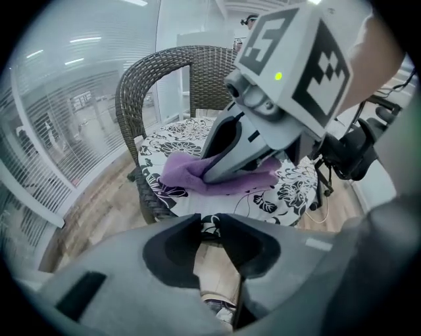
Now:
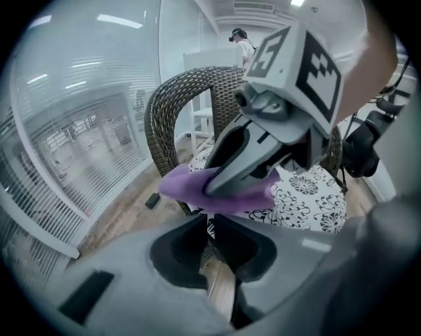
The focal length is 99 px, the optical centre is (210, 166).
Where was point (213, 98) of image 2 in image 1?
[191, 73]
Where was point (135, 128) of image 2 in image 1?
hidden
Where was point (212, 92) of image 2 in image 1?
[191, 69]
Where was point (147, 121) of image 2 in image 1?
[118, 88]
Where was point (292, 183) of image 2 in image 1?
hidden
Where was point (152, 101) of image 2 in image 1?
[126, 73]
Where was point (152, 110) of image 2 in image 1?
[125, 80]
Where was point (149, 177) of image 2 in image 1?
hidden
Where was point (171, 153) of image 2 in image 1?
[135, 114]
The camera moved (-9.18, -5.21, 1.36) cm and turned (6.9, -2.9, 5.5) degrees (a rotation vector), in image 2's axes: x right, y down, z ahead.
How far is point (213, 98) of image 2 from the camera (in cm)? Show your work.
Match in image 1: (191, 73)
Lens distortion: too large to triangulate
Depth ≈ 30.5 cm
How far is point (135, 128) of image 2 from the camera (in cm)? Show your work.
Match in image 1: hidden, so can't triangulate
Depth ≈ 71.3 cm
